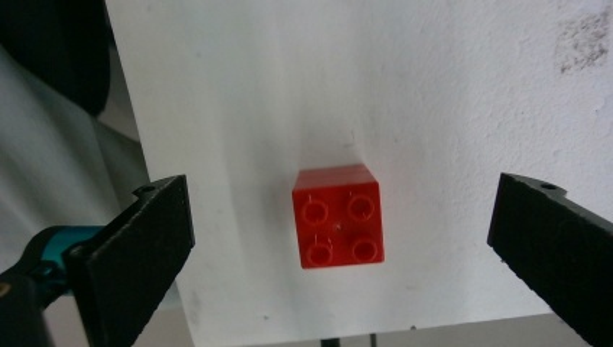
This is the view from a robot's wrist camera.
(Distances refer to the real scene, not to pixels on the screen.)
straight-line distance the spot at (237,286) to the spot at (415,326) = 9.4 cm.
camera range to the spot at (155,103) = 14.3 cm.
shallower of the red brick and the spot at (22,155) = The red brick.
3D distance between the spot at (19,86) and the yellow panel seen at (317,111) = Not in this picture.
